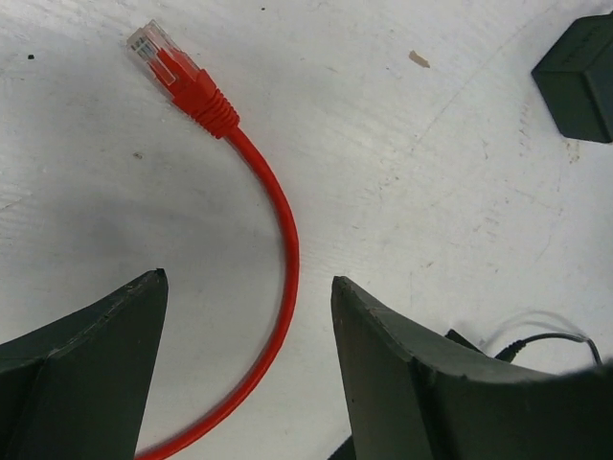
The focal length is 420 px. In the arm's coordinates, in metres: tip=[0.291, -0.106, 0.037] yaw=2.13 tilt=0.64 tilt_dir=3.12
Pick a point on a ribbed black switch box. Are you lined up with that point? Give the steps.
Ribbed black switch box: at (592, 74)
Going straight down, the gripper lands at: (223, 252)
Offset right in the picture ~ 0.161 m
Offset up in the picture ~ 0.071 m
Picture right, in the arm's axes = (cos(yaw), sin(yaw)) = (cos(2.13), sin(2.13)) = (-0.531, 0.848)
Picture up, in the arm's axes = (-sin(yaw), cos(yaw)) = (-0.848, -0.531)
Move = offset right * picture right + offset up * picture up = 0.161 * (-0.531, 0.848) + 0.071 * (-0.848, -0.531) = (-0.146, 0.099) m
Goal = tip + move = (0.291, -0.106) + (-0.146, 0.099) = (0.145, -0.007) m
Length of the move = sqrt((-0.146)**2 + 0.099**2) = 0.176 m
Lined up (within 0.02 m)? 0.176 >= 0.02, so no
